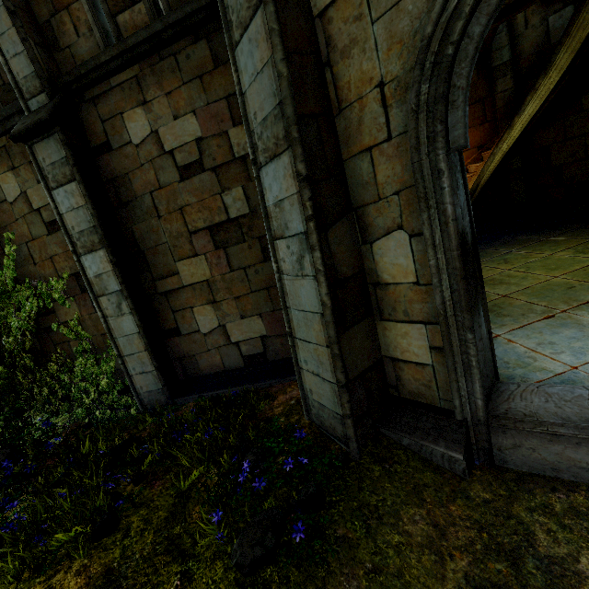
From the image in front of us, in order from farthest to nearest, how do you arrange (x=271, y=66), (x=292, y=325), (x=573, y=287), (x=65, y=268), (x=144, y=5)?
(x=65, y=268) → (x=573, y=287) → (x=144, y=5) → (x=292, y=325) → (x=271, y=66)

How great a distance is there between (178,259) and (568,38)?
881 cm

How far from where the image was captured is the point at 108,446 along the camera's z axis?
469 cm

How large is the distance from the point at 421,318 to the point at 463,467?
1465mm

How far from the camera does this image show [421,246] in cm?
272

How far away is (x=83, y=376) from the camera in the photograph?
6.00 meters

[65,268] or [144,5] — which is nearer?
[144,5]

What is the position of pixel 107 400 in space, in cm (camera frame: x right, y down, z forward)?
(-374, 212, 589)

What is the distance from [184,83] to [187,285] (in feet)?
10.8

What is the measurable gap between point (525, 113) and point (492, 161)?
1.10m

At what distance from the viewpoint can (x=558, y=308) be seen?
4.71 m

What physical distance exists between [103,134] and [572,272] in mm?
9035

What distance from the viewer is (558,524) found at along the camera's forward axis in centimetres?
233

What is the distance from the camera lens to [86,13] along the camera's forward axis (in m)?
4.70

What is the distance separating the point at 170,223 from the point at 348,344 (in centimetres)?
389

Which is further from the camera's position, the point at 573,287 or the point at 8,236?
the point at 8,236

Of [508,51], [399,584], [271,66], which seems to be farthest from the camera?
[508,51]

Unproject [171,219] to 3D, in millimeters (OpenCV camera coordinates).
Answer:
(-2169, -1324, 5199)

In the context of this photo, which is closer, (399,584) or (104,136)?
(399,584)

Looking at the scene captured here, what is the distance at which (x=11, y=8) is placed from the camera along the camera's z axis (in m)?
4.45

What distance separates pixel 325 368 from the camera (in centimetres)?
323

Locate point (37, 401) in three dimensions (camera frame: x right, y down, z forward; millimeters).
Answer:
(-5497, 2291, 6293)

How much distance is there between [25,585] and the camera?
9.48 feet
